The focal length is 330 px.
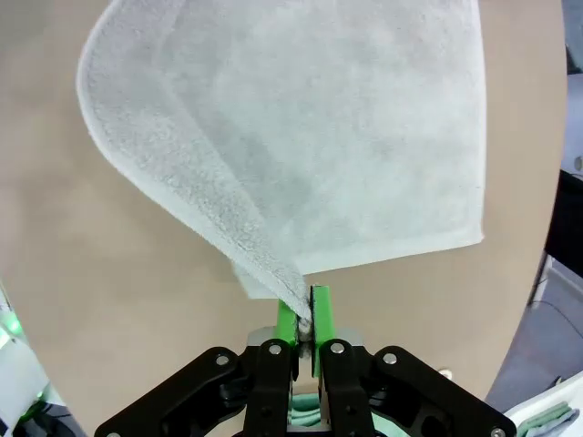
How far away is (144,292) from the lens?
26.7cm

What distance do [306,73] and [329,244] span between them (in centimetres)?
13.4

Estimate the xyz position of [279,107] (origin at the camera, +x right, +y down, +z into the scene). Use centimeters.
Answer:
(-1.0, -8.3, 22.5)

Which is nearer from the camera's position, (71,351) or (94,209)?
(94,209)

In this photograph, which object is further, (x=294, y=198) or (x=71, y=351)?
(x=71, y=351)

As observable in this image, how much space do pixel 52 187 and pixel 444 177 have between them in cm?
33.1

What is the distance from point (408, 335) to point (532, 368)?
87.05 inches

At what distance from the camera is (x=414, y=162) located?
0.816 feet

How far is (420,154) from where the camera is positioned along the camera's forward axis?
0.247 meters

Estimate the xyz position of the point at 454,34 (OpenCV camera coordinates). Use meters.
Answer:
(0.129, -0.153, 0.213)

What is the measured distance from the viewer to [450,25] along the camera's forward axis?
210 mm

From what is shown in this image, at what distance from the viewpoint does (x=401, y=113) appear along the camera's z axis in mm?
234

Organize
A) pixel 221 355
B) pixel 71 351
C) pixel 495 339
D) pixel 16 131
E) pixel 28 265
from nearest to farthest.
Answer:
pixel 221 355, pixel 16 131, pixel 28 265, pixel 71 351, pixel 495 339

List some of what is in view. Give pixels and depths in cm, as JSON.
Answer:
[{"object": "towel", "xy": [301, 155], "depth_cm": 23.9}]

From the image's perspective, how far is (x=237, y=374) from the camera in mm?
94

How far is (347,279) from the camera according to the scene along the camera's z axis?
0.281 m

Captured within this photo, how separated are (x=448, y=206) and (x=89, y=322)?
0.355m

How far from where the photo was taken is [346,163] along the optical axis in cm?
24.4
